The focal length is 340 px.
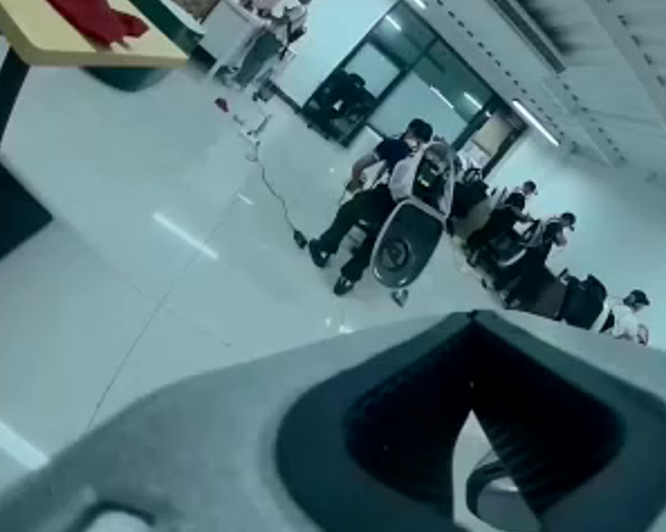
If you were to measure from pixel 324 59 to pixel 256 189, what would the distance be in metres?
2.74

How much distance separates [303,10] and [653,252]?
5.33m

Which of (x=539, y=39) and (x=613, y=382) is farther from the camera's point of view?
(x=539, y=39)

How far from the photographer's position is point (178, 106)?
2.57 meters

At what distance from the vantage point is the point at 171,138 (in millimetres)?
2209

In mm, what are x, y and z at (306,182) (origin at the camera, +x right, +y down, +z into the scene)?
(-268, -745, 3223)

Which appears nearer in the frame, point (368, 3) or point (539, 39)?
point (539, 39)

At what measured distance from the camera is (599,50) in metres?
2.10

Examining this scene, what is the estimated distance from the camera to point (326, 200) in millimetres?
3206

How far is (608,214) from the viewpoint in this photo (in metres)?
3.67

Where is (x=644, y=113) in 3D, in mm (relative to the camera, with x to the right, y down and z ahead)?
(3295, -1478, 2361)

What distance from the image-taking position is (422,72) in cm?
381.8

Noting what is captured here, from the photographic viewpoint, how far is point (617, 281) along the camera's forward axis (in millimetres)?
3398

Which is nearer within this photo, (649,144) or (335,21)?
(649,144)

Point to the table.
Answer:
[5,12]

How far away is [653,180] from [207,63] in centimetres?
596.4

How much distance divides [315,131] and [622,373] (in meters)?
4.84

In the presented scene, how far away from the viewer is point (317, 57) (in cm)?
419.0
